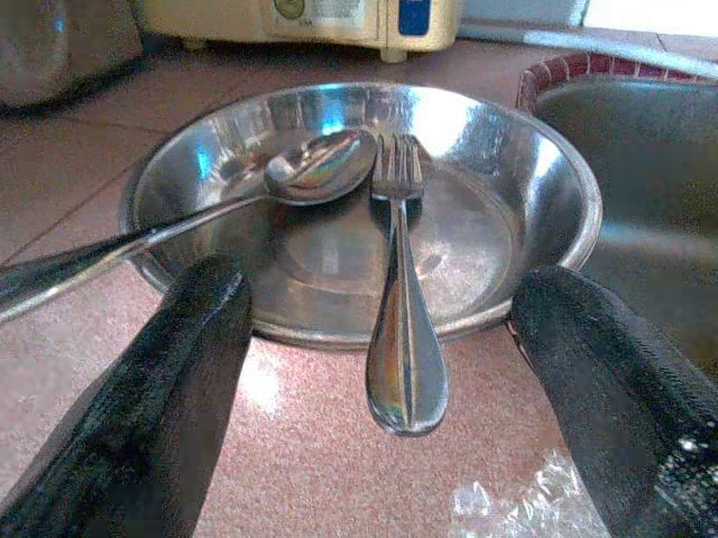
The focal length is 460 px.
Would you say the spot at column 35, row 131 is behind the round steel bowl seen at column 359, row 212, depth-wise, from the camera's view? Yes or no? yes
So how far away from us is the fork seen at column 399, row 302 in this picture? 11.5 cm
Estimate the distance between the camera and the spoon seen at column 320, row 168. 19.0 cm
Tell me the distance from the viewpoint to the spot at column 272, row 101. 20.3 cm
Hey, which is nearer the camera, the spot at column 638, row 251 or the spot at column 200, row 242? the spot at column 200, row 242
